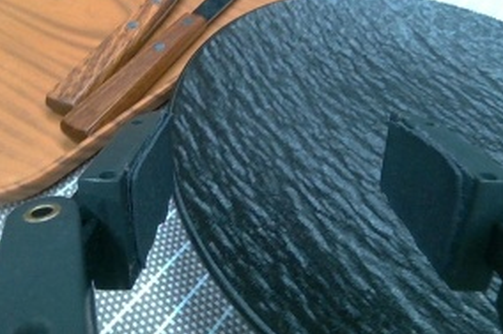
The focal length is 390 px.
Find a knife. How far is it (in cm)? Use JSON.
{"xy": [121, 91], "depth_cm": 16.6}
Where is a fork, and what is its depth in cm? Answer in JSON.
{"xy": [124, 41], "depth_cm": 19.1}
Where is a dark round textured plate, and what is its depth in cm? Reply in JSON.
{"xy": [332, 60], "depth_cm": 19.4}
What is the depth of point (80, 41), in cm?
20.5
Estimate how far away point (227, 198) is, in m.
0.13
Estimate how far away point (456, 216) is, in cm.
7.4
